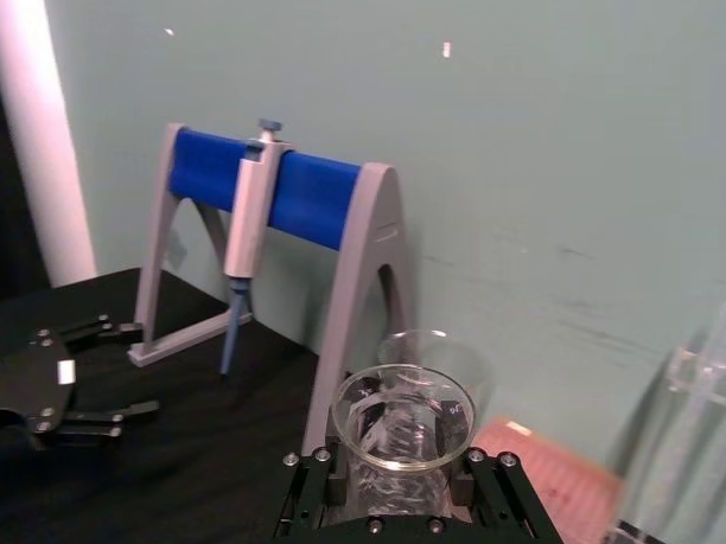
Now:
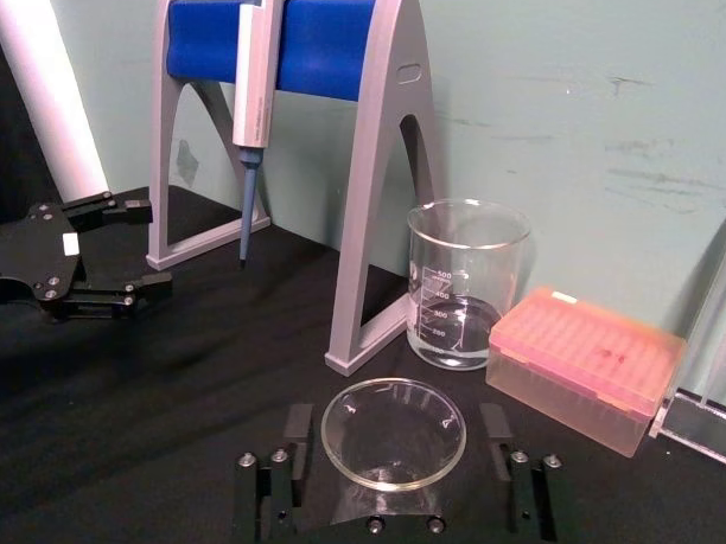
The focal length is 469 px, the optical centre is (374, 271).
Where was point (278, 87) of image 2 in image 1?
[269, 224]
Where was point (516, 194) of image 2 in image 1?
[479, 329]
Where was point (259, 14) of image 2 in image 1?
[257, 168]
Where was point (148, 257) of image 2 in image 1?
[131, 354]
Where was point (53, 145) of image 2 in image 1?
[45, 218]
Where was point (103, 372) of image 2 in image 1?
[78, 483]
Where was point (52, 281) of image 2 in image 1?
[46, 412]
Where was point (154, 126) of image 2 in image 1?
[151, 235]
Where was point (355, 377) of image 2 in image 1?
hidden
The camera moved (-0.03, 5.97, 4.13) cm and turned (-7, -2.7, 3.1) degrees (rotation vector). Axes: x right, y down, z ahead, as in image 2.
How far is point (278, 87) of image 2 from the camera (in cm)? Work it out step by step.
Match in image 1: (269, 224)
Lens distortion: small
Corrected for the turn = (269, 224) rotated by (7, 2.7, -3.1) degrees = (286, 171)
Parallax in y = 171 − 87 = 84 px
Pixels from centre = 171 − 271 = -100 px
Depth = (focal length × move down − pixels from centre × move ahead) / parallax = (469 × 5.97 − (-100) × 4.13) / 84 = (2799.93 − (-413)) / 84 = 3212.93 / 84 = 38.2 cm
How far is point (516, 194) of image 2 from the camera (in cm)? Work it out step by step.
Match in image 1: (479, 329)
Lens distortion: small
Corrected for the turn = (479, 329) rotated by (7, 2.7, -3.1) degrees = (503, 265)
Parallax in y = 265 − 194 = 71 px
Pixels from centre = 265 − 271 = -6 px
Depth = (focal length × move down − pixels from centre × move ahead) / parallax = (469 × 5.97 − (-6) × 4.13) / 71 = (2799.93 − (-24.78)) / 71 = 2824.71 / 71 = 39.8 cm
